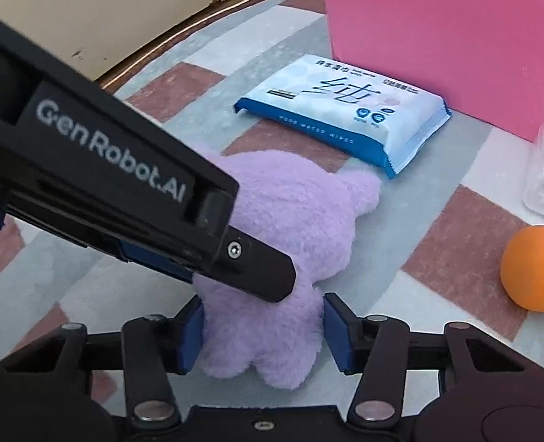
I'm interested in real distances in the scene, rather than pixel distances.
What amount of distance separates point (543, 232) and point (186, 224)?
15.5cm

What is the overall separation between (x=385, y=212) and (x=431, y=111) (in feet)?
0.26

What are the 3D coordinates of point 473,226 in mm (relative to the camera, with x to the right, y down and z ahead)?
(109, 3, 181)

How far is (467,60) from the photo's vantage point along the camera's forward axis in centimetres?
19.3

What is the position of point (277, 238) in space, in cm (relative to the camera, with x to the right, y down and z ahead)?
(0.2, 0.7, 13.7)

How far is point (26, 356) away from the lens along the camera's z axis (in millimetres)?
67

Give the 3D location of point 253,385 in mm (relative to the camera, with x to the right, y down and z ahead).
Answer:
(-8, 73, 155)

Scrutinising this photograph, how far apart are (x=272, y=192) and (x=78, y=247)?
14.7cm

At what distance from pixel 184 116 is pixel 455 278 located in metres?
0.22

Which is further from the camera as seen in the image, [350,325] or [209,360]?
[209,360]

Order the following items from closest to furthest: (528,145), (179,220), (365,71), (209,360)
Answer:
(179,220) < (209,360) < (528,145) < (365,71)

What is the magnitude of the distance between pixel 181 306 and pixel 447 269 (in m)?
0.14

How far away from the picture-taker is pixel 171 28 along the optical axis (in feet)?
1.22

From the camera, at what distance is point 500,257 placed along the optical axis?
16.8 centimetres

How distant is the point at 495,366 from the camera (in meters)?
0.07

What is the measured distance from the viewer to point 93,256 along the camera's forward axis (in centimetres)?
20.8

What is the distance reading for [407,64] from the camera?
8.90 inches

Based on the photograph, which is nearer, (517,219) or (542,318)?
(542,318)

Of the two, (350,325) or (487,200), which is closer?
(350,325)

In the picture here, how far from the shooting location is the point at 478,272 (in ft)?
0.54

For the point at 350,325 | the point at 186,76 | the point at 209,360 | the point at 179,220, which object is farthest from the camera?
the point at 186,76

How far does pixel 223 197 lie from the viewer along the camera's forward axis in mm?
72

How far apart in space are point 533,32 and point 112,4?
1.175ft
